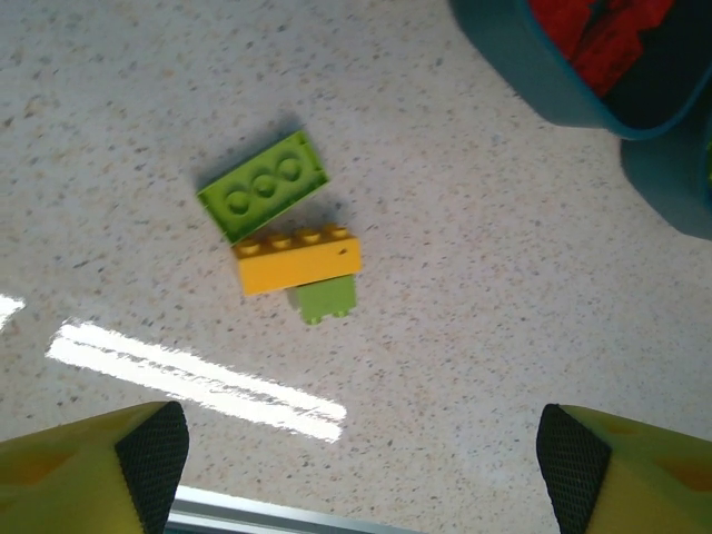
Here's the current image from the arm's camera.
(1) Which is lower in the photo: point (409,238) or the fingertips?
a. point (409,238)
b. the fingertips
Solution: b
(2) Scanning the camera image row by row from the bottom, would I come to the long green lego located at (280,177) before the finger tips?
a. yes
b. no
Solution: b
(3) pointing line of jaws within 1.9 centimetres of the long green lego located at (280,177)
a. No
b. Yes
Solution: a
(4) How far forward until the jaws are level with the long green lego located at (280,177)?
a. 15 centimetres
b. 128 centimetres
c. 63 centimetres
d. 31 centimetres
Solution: a
